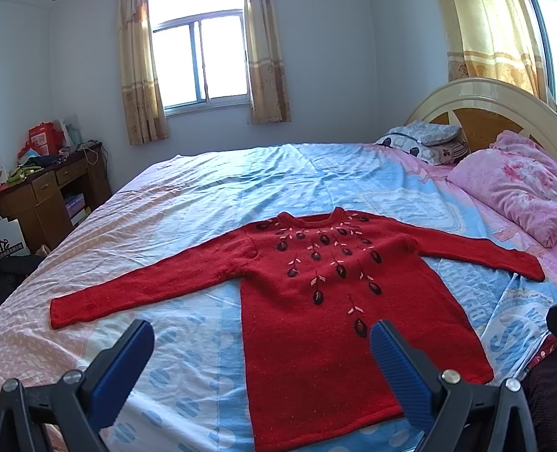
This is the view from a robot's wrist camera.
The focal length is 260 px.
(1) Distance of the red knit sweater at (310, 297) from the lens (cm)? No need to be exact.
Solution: Around 40 cm.
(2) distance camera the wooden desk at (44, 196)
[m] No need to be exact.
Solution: Around 1.27 m.
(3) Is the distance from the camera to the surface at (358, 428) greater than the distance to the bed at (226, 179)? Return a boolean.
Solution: False
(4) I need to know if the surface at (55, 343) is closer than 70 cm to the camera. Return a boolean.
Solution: True
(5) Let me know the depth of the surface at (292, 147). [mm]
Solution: Around 1531 mm.
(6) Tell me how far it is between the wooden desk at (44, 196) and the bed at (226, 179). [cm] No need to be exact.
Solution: Around 147 cm.
